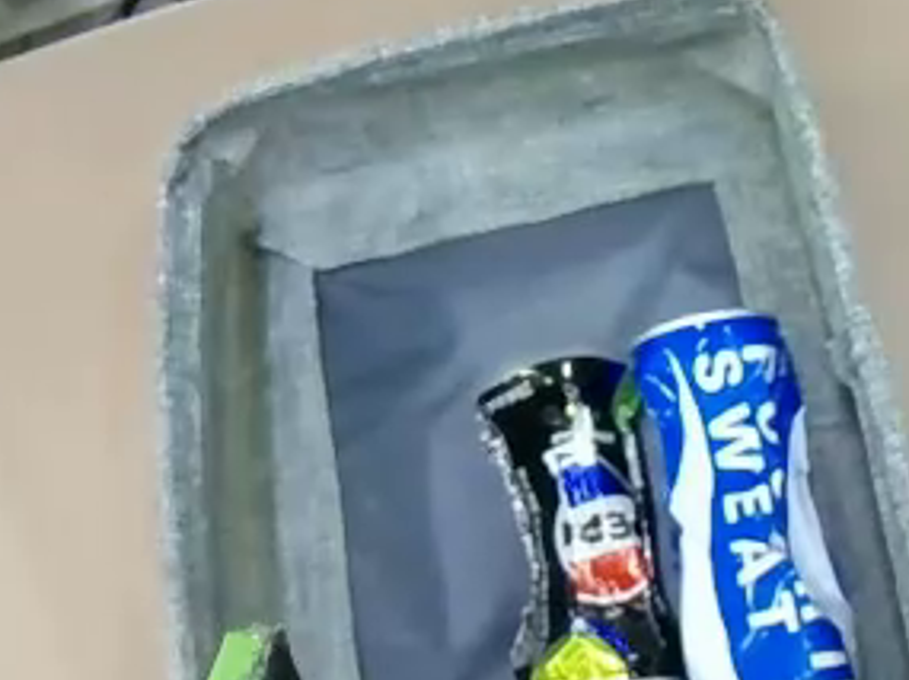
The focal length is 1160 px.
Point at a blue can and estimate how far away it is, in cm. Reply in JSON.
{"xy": [747, 557], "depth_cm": 33.9}
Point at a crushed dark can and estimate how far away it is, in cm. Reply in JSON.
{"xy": [582, 534], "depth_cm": 35.2}
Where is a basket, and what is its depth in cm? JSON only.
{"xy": [499, 106], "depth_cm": 42.8}
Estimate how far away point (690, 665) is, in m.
0.34
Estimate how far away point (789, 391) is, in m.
0.37
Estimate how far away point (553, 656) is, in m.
0.34
